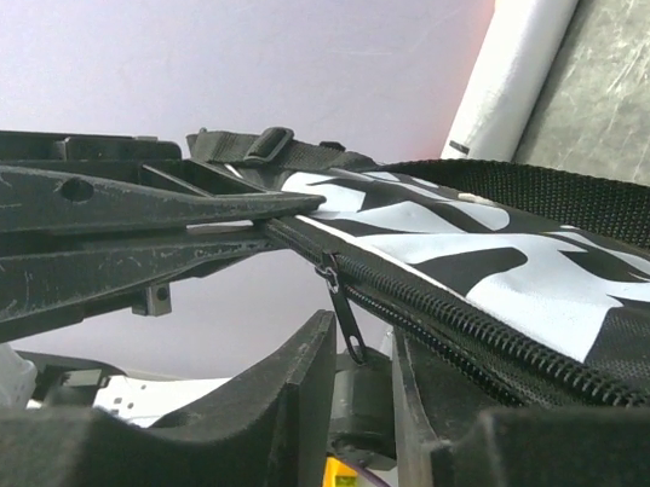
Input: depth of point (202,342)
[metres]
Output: 0.758
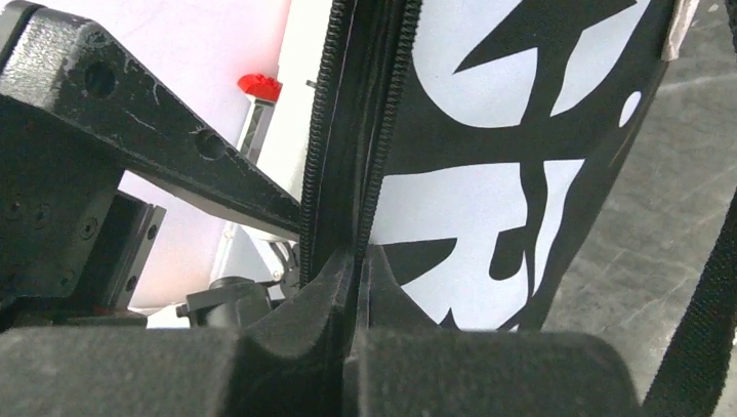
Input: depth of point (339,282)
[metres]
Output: 0.104
